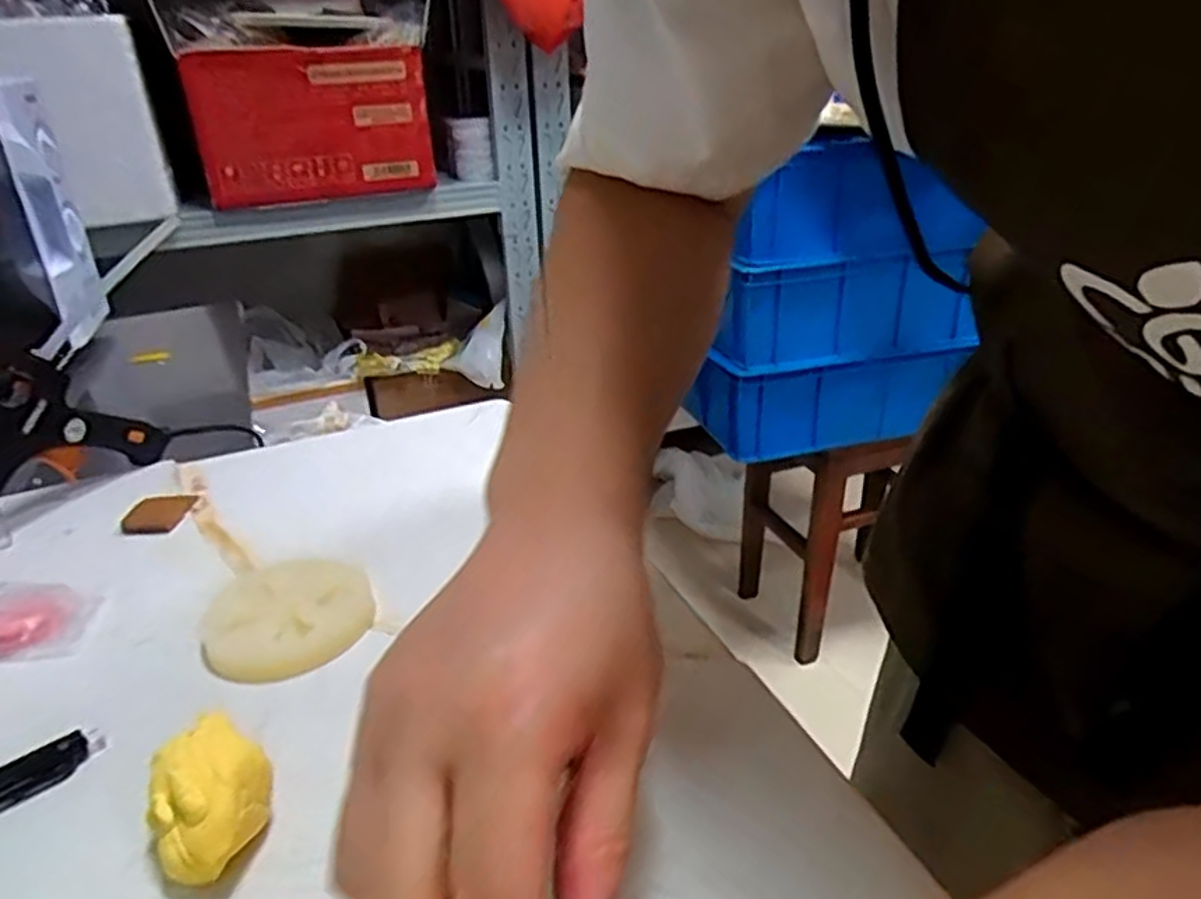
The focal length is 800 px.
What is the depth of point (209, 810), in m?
0.27
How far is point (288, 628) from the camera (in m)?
0.39
